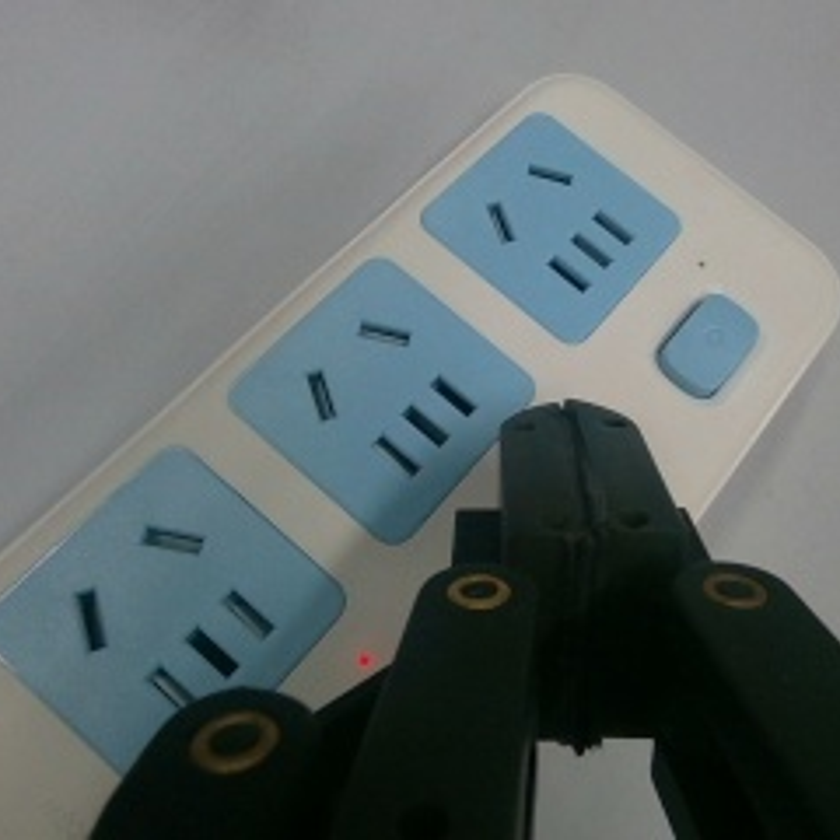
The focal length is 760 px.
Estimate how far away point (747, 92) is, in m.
0.18
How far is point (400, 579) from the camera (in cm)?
10.7
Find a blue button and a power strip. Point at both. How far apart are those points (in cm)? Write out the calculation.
Blue button: at (712, 341), depth ~ 12.5 cm
Power strip: at (579, 271), depth ~ 12.7 cm
Gap across the image ~ 2.5 cm
Depth gap = 12.7 - 12.5 = 0.2 cm
Straight-line distance = sqrt(gap across the image**2 + depth gap**2) = sqrt(2.5**2 + 0.2**2) = 2.5 cm
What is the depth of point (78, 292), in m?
0.14
